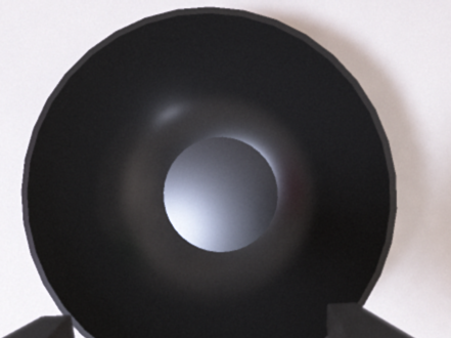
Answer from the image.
**Is pixel [261, 273] sitting left or right of the fingertips?**
right

**Before grasping, in my camera's picture, do I need to go up or down to point straight at pixel [289, 124]?**
up

**How far apart sideways are the gripper tips and pixel [289, 124], and in what direction? Give it in millimetres. A rough figure will do.**
43 millimeters right

**What is the lateral distance, with direction, from the gripper tips to pixel [119, 249]? Give it in millimetres. A rough figure will do.**
58 millimeters left

**tool tip to the bowl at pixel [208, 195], distance please
Give it in millimetres. A rough figure will do.**
163 millimeters

**So how far away from us is pixel [289, 124] in this picture? Give it in millimetres. A rough figure will do.**
250 millimeters

